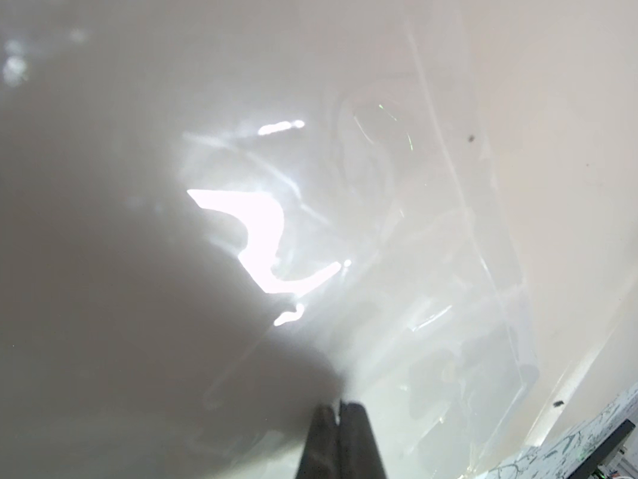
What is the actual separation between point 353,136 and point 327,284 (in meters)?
0.025

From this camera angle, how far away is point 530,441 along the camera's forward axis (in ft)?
0.739

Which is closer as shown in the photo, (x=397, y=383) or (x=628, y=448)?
(x=397, y=383)

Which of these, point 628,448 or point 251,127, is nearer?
point 251,127

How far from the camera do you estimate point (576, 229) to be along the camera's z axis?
0.367 feet

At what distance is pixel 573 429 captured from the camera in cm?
29.6

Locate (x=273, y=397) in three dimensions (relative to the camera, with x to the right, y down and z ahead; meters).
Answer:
(-0.008, 0.028, 0.080)

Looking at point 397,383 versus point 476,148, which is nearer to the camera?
point 476,148

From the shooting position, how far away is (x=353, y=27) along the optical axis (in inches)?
1.92

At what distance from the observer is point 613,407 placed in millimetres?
360

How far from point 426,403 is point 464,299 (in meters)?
0.039

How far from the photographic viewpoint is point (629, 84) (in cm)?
8.8

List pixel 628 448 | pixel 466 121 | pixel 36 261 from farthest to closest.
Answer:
pixel 628 448, pixel 466 121, pixel 36 261

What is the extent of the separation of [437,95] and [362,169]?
0.054ft

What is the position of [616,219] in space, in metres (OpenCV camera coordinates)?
(0.098, -0.006, 0.125)

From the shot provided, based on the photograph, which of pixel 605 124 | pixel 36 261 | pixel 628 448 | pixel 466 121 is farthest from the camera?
pixel 628 448

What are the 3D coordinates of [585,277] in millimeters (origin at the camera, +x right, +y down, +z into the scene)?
(94, 12, 136)

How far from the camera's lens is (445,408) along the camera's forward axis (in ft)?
0.424

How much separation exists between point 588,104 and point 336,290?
0.068 m

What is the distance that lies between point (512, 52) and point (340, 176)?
3.7 cm

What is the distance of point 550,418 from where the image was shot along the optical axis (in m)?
0.224

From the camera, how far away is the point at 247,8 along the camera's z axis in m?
0.042
